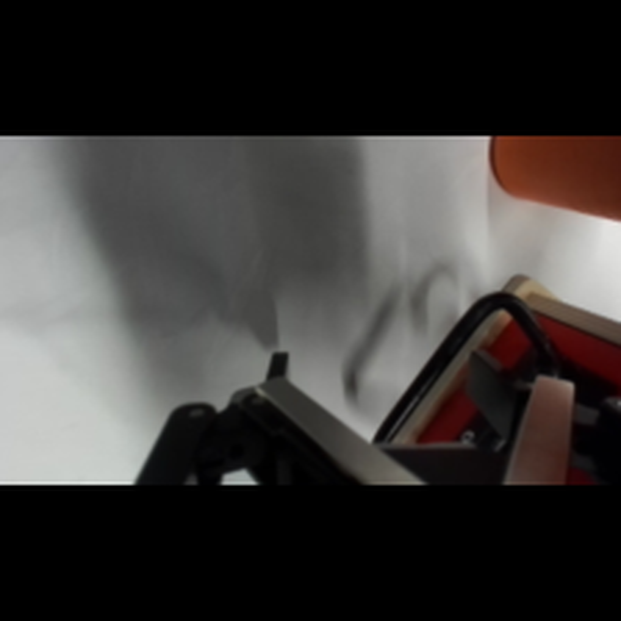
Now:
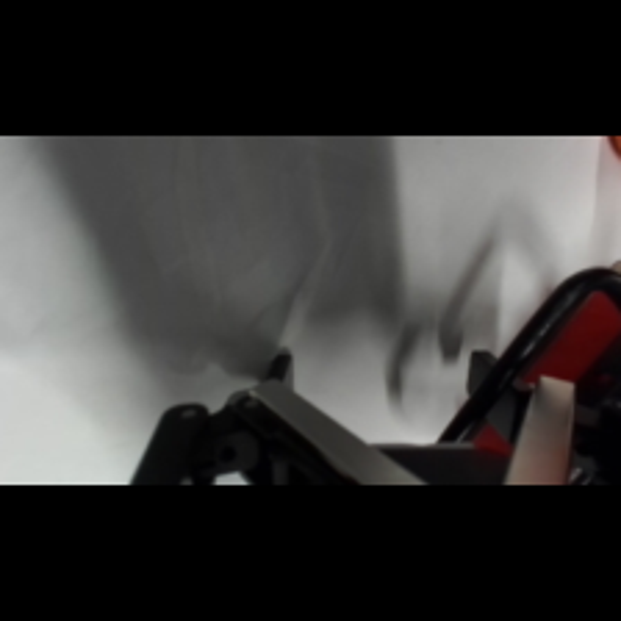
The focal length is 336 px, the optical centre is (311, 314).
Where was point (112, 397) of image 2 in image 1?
[56, 379]
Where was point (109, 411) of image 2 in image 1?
[53, 392]
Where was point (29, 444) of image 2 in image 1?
out of view
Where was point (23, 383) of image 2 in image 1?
out of view
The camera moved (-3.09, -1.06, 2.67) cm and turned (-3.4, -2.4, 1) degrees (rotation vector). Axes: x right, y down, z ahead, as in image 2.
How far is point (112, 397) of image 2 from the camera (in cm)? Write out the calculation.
Match in image 1: (56, 379)
Lens distortion: small
Corrected for the turn = (56, 379) rotated by (3.4, 2.4, -1) degrees = (81, 361)
Parallax in y = 361 - 397 = -36 px
Pixels from centre = 361 - 314 = 47 px
Depth = (focal length * move down - pixels from centre * move ahead) / parallax = (336 * (-1.06) - 47 * 2.67) / (-36) = (-356.16 - 125.49) / (-36) = -481.65 / (-36) = 13.4 cm
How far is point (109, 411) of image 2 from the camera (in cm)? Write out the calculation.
Match in image 1: (53, 392)
Lens distortion: small
Corrected for the turn = (53, 392) rotated by (3.4, 2.4, -1) degrees = (79, 373)
Parallax in y = 373 - 411 = -38 px
Pixels from centre = 373 - 314 = 59 px
Depth = (focal length * move down - pixels from centre * move ahead) / parallax = (336 * (-1.06) - 59 * 2.67) / (-38) = (-356.16 - 157.53) / (-38) = -513.69 / (-38) = 13.5 cm
